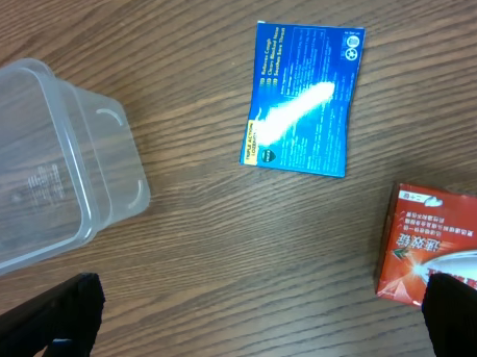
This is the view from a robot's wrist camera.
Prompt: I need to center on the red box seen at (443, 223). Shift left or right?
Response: right

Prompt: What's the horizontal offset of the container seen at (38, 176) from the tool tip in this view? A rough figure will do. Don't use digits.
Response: two hundred twenty-eight millimetres left

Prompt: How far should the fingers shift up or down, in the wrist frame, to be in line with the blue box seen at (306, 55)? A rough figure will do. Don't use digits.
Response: forty-three millimetres up

